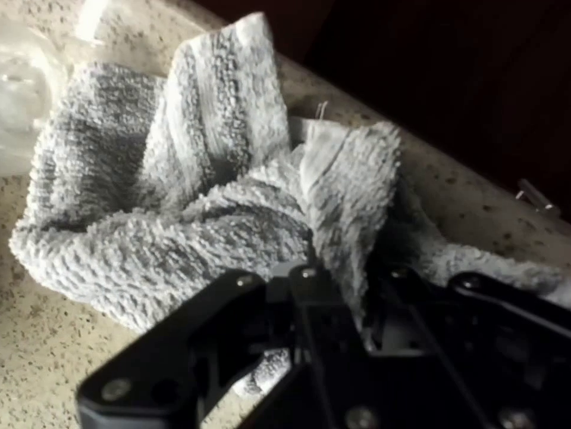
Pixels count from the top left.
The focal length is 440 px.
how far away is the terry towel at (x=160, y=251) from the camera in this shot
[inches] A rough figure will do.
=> ~6 inches.
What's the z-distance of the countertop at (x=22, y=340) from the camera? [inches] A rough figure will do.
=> ~11 inches.
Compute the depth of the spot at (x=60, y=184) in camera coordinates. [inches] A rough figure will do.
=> ~7 inches.
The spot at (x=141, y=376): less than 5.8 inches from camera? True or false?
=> True.
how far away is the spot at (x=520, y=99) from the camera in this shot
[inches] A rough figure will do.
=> ~33 inches.
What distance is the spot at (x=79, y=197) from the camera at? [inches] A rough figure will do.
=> ~7 inches.
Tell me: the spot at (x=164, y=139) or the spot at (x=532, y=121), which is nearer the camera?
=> The spot at (x=164, y=139).
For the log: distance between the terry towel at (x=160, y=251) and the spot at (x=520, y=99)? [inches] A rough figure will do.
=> ~34 inches.
